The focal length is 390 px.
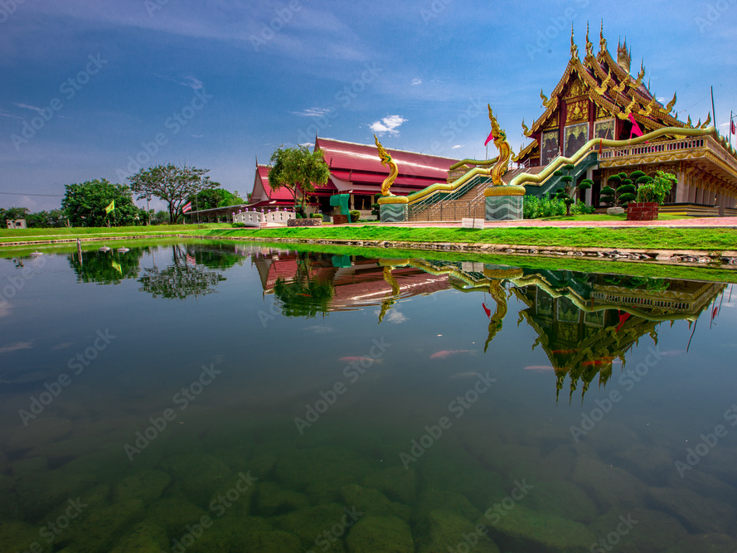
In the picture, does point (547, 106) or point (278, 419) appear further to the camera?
point (547, 106)

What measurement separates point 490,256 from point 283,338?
9160 mm

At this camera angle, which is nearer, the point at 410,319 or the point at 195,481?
the point at 195,481

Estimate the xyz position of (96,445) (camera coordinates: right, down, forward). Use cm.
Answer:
(-172, 107, 253)

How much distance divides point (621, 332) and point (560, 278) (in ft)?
12.2

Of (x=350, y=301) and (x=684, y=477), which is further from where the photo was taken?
(x=350, y=301)

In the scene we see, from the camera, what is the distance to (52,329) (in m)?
5.26

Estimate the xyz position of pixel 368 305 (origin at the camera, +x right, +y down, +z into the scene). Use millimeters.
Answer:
(9, 451, 6054)

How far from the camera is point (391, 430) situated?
8.30 feet

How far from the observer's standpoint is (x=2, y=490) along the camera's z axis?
2158 mm

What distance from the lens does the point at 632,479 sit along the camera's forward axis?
6.66 ft

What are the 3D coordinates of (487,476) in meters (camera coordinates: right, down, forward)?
(0.65, 1.08, 2.09)

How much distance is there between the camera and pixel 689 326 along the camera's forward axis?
4.48m

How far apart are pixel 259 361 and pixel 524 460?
255cm

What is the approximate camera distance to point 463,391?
302 cm

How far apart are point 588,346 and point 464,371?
56.3 inches

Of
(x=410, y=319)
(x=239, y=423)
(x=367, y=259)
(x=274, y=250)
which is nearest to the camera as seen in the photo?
(x=239, y=423)

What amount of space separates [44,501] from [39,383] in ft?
6.13

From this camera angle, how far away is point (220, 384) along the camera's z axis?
3.31 m

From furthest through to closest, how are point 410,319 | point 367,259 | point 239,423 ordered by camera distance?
1. point 367,259
2. point 410,319
3. point 239,423

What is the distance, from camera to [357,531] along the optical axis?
1787mm

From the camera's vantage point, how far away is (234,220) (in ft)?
143

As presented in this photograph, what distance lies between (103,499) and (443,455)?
1.82m
